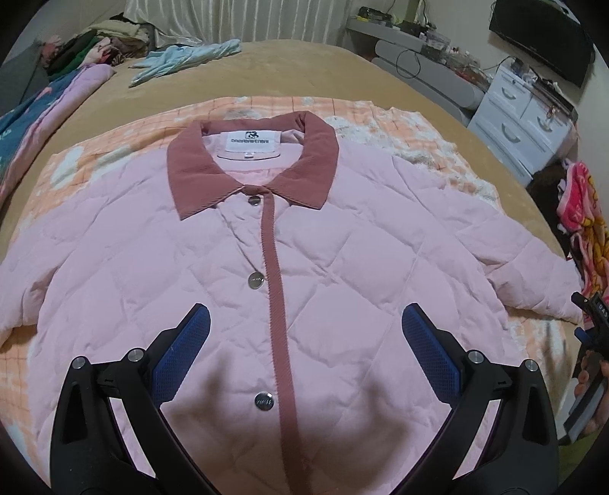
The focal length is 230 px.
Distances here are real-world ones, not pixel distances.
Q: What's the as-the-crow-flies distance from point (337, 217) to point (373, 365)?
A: 14.9 cm
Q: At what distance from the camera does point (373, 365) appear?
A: 16.1 cm
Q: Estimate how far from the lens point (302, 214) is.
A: 24.2 cm
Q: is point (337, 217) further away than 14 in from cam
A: No
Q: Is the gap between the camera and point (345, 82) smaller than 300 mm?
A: No
